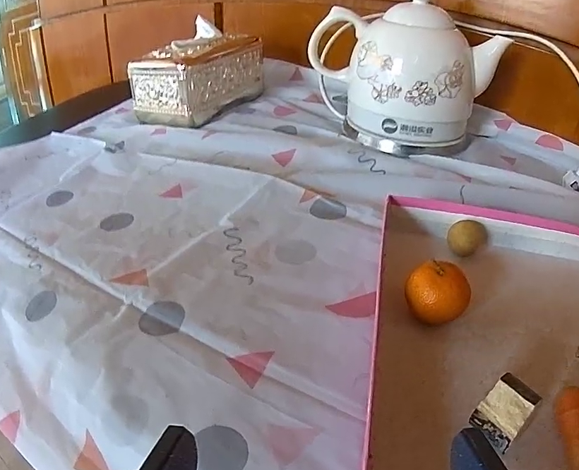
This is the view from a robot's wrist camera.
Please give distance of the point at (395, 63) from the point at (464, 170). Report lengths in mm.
Around 136 millimetres.

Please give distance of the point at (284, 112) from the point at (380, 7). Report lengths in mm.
Around 222 millimetres.

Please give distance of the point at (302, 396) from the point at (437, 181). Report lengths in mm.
Around 255 millimetres.

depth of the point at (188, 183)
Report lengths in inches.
Around 16.5 inches.

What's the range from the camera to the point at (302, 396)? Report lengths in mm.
Around 213 millimetres.

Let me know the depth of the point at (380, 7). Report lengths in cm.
Around 57.6 centimetres.

